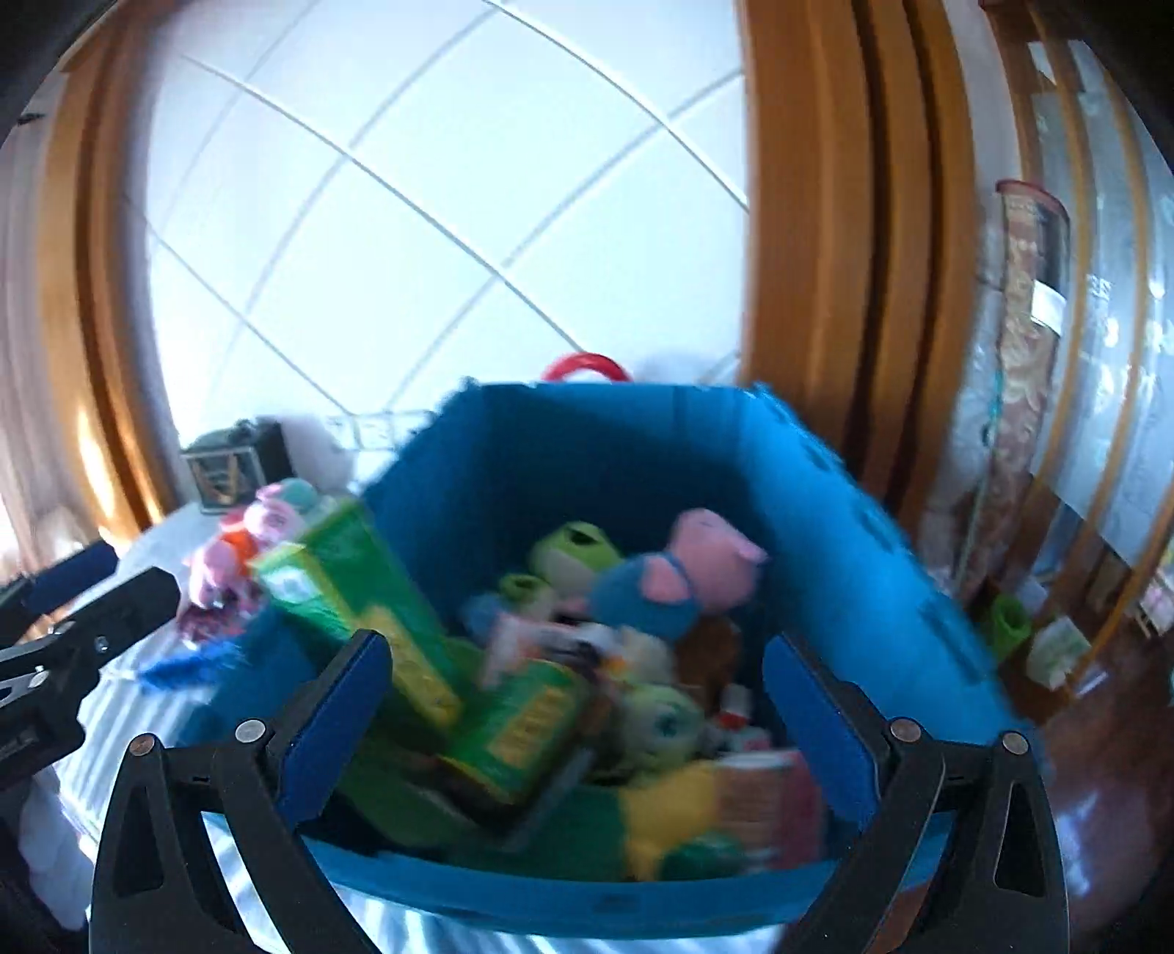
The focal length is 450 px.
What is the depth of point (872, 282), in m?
0.596
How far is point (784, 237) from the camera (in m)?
0.587
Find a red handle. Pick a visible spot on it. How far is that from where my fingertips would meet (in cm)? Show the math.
Where the fingertips would meet: at (581, 626), depth ~ 12.9 cm
Red handle: at (588, 365), depth ~ 70.4 cm
Ahead = object depth - fingertip depth = 70.4 - 12.9 = 57.5 cm
Right of the fingertips ~ 1.5 cm
Down from the fingertips ~ -25.3 cm
Straight-line distance = sqrt(ahead**2 + right**2 + down**2) = sqrt(57.5**2 + 1.5**2 + (-25.3)**2) = 62.8 cm
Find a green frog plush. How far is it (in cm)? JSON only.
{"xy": [577, 551], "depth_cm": 49.7}
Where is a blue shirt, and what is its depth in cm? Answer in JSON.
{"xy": [634, 597], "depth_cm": 39.6}
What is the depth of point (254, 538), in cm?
61.9
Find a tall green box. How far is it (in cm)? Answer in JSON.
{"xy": [353, 610], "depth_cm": 19.7}
